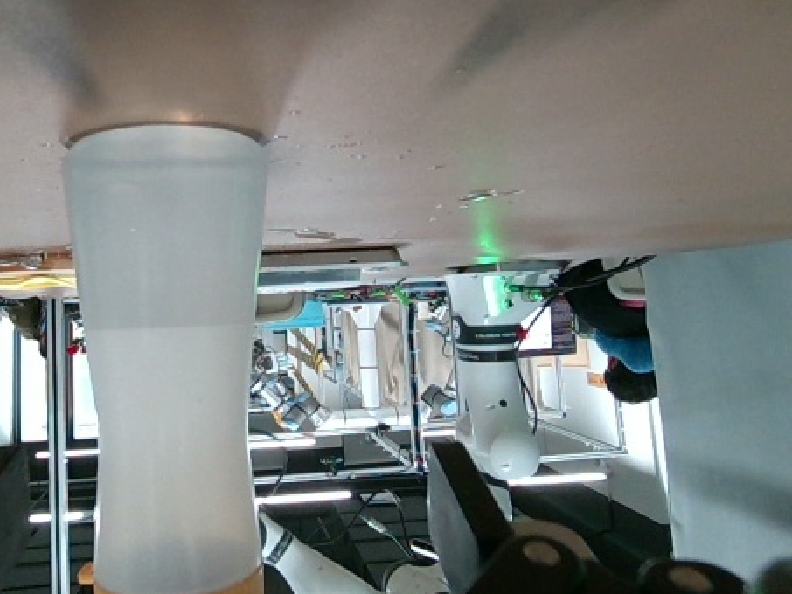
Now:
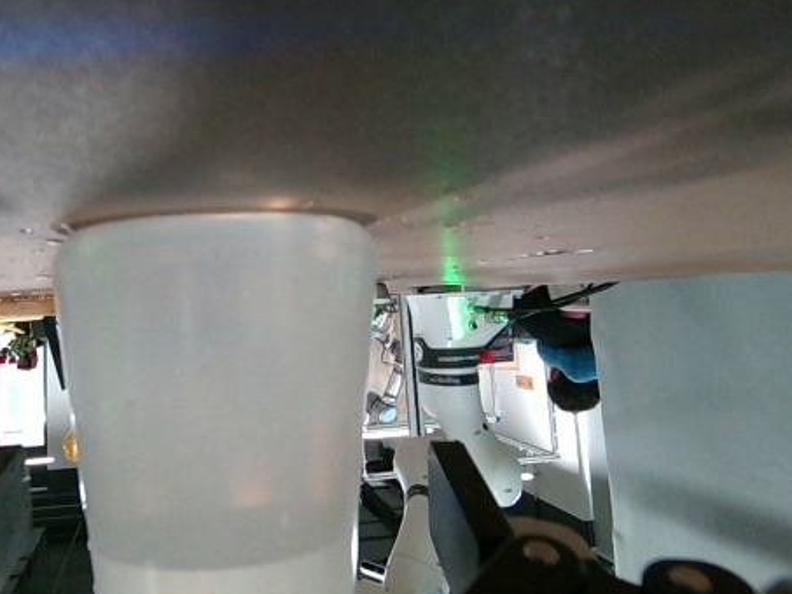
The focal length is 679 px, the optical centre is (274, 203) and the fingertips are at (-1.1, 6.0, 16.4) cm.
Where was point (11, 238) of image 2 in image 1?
[38, 155]
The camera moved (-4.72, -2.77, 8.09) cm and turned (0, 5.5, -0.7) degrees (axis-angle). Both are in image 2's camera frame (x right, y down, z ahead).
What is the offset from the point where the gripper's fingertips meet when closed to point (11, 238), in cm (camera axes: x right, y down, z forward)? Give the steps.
In image 1: (38, 155)
Lens distortion: small
Corrected for the turn = (38, 155) rotated by (0, -5.5, 0.7) degrees = (-37, 150)
Disparity in y = 150 - 238 = -88 px
Pixels from centre = 150 - 203 = -53 px
Depth = (focal length × move down - pixels from centre × move ahead) / disparity = (679 × (-2.77) - (-53) × 8.09) / (-88) = (-1880.83 - (-428.77)) / (-88) = -1452.06 / (-88) = 16.5 cm
Right of the camera = (x - centre x) × depth / focal length = (11 - 274) × 16.5 / 679 = -6.4 cm
Down from the camera = (y - centre y) × depth / focal length = (238 - 203) × 16.5 / 679 = 0.9 cm
Offset = (right, down, depth) - fingertips = (-6.4, 0.9, 16.5) - (-1.1, 6.0, 16.4) = (-5.3, -5.1, 0.1) cm
Between the fingers? no
